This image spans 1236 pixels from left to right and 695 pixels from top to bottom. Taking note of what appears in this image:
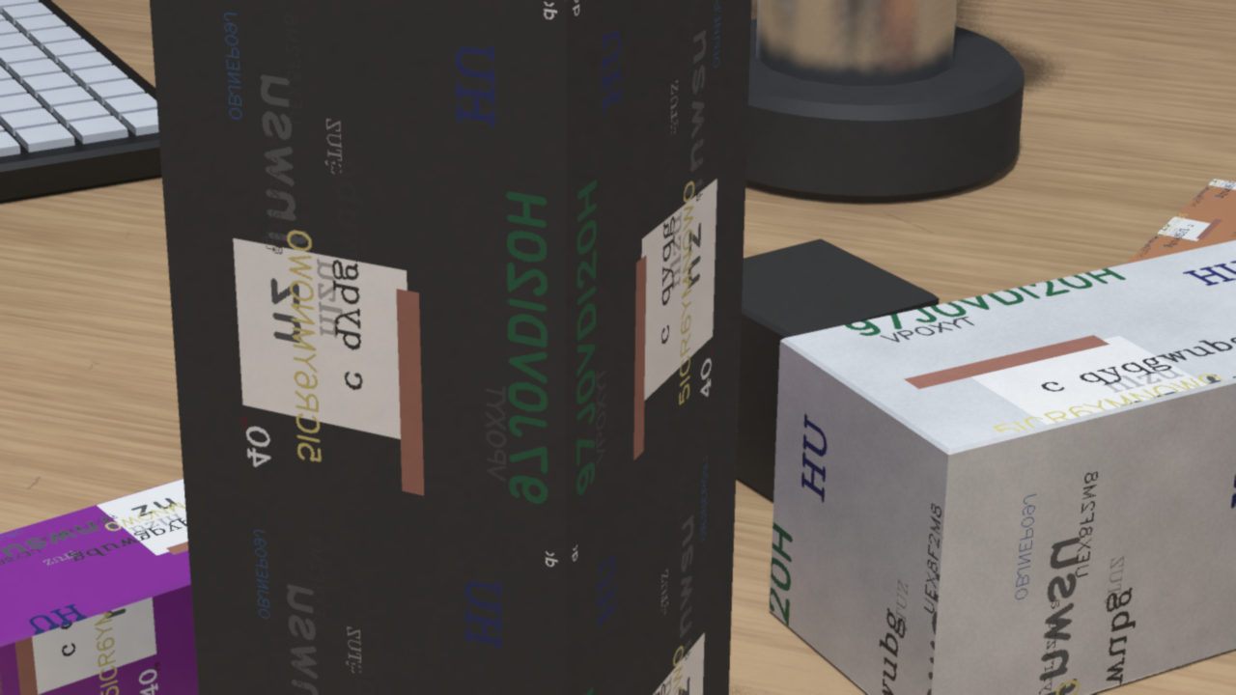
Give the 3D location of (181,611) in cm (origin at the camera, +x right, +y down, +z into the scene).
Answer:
(-9.2, 5.6, 51.0)

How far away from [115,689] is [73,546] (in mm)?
35

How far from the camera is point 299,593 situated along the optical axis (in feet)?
1.358

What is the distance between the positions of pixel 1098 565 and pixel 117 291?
35.0cm

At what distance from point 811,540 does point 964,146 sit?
30.9 cm

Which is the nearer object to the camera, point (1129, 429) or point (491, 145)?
point (491, 145)

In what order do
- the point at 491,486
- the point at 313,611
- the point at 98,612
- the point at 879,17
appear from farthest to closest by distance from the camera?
the point at 879,17, the point at 98,612, the point at 313,611, the point at 491,486

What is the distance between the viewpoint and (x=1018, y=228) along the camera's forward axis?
812 millimetres

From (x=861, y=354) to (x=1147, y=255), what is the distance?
9.47 inches

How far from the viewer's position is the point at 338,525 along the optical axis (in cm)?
40.5

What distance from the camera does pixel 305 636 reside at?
16.42 inches

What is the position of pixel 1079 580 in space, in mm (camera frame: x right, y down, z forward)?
(101, 51, 529)

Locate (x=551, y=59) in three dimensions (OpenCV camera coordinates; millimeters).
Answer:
(-10, -42, 355)

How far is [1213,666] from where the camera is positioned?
558 mm

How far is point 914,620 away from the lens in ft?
1.707

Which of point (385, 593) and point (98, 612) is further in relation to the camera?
point (98, 612)

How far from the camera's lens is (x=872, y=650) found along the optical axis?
1.767ft

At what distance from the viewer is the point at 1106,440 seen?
518 mm

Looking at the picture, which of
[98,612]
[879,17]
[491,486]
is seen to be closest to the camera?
[491,486]

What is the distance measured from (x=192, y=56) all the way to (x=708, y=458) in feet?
0.400

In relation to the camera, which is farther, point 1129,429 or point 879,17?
point 879,17

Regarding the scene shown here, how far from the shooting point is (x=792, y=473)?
55.6 centimetres

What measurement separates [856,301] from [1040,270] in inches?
6.66
